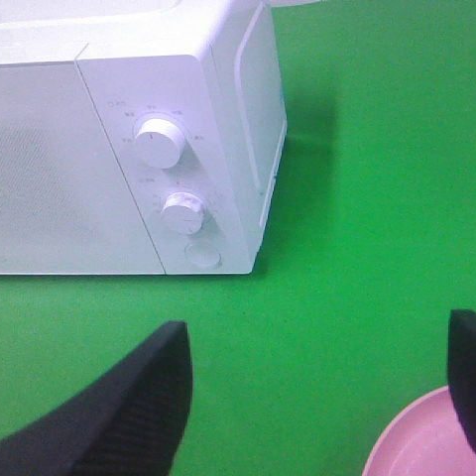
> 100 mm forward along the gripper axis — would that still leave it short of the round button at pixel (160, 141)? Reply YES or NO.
YES
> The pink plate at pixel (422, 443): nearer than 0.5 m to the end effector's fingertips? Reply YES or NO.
YES
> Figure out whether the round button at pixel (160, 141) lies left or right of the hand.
left
